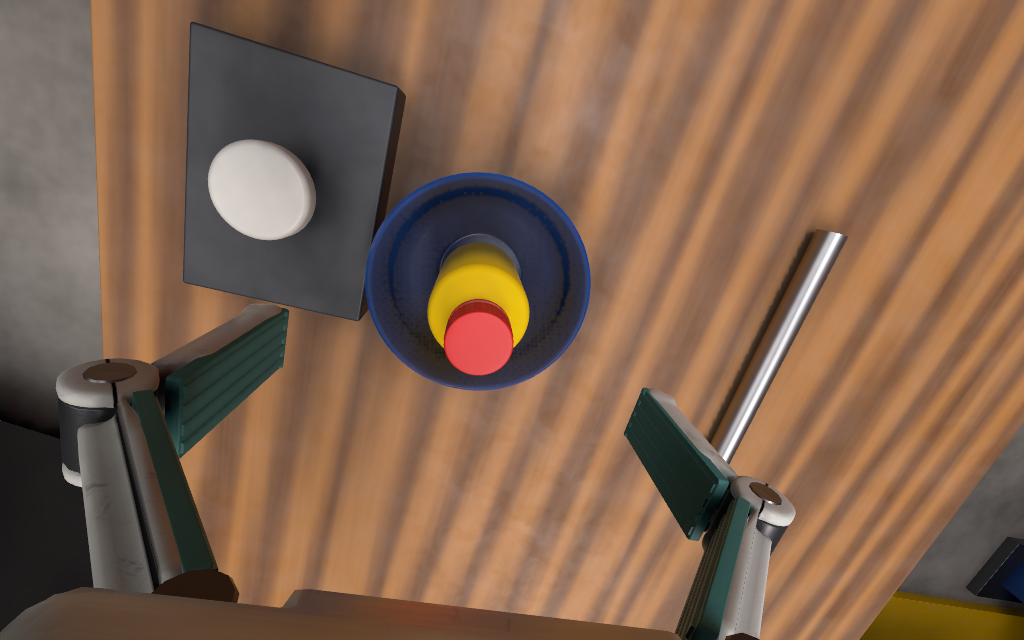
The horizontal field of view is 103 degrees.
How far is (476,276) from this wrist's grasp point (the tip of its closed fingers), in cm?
7.3

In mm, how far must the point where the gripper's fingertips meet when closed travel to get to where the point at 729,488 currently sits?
99

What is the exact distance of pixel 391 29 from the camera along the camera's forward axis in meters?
0.27

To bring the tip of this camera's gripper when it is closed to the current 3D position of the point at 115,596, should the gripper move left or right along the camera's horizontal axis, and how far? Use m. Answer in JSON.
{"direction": "left", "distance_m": 0.022}

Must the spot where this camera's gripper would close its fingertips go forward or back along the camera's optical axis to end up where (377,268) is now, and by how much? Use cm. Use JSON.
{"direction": "forward", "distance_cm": 10.2}

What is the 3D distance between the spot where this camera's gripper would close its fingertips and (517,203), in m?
0.16

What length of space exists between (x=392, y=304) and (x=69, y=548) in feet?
3.32

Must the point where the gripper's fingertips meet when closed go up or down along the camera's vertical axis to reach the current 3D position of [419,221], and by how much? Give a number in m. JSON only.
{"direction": "up", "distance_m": 0.092}

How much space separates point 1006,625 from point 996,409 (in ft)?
8.66

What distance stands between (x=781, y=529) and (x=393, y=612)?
114 millimetres

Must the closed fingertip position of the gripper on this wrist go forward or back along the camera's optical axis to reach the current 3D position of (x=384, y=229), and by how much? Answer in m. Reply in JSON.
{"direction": "forward", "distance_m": 0.088}

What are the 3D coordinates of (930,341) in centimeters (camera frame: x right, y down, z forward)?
(38.7, 2.0, 38.1)

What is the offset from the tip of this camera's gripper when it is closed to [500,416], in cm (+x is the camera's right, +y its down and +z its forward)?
(0.6, 6.4, 20.3)

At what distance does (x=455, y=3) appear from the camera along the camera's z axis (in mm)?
268

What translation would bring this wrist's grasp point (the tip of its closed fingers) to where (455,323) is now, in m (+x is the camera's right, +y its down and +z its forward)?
(-0.010, -0.021, 0.024)

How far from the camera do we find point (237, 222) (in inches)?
9.49

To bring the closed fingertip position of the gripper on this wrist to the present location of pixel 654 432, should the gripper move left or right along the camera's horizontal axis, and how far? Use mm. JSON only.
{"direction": "right", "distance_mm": 72}

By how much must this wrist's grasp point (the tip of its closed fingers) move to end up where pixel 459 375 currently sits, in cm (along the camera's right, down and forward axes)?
(-2.2, 1.8, 13.5)

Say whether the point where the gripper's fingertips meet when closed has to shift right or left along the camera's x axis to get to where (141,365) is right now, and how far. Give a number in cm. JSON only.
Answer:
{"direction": "left", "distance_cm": 7.3}

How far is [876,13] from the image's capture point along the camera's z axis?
28.8cm
